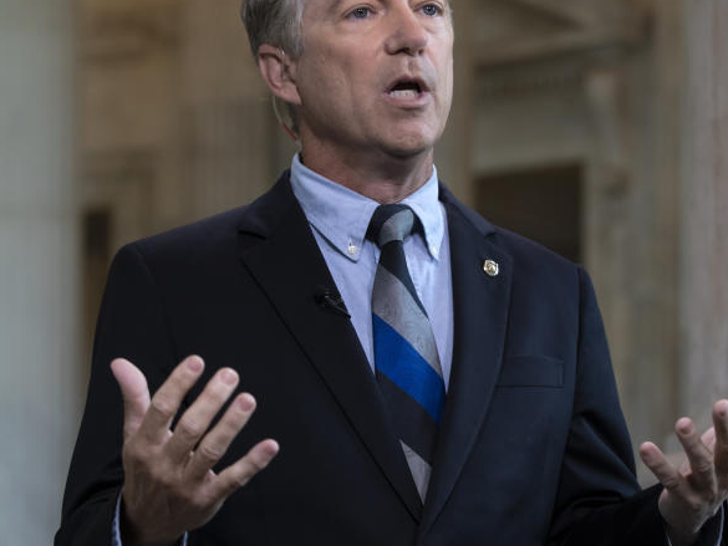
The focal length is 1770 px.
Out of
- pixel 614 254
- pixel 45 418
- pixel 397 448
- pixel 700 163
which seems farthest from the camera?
pixel 614 254

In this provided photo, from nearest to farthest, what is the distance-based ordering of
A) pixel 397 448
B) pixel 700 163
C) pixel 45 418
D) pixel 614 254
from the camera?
pixel 397 448
pixel 700 163
pixel 45 418
pixel 614 254

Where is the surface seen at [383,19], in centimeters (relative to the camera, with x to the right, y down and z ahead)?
(5, -60, 416)

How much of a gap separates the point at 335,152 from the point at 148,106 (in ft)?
74.1

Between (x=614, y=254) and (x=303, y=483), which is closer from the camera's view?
(x=303, y=483)

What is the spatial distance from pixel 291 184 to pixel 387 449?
824 millimetres

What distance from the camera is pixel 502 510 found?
407 centimetres

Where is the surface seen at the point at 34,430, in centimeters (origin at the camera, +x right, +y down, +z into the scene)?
(-348, 167, 1887)

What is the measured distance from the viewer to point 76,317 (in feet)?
64.2

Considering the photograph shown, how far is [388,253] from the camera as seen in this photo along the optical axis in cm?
417

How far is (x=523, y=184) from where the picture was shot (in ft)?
79.6

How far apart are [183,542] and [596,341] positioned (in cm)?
125

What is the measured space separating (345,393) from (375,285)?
1.00 feet

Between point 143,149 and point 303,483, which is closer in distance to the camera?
point 303,483

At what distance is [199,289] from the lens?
420 cm

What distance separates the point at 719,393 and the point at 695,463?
3.72 m

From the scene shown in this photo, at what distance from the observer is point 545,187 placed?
24300 mm

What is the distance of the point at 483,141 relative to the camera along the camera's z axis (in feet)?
77.2

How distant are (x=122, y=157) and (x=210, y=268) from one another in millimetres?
22661

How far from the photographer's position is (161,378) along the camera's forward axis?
415 cm

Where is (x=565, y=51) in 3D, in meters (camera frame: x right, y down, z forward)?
(2.56, -2.81, 22.37)

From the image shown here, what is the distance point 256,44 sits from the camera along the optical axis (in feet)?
14.7

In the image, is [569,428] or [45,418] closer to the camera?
[569,428]
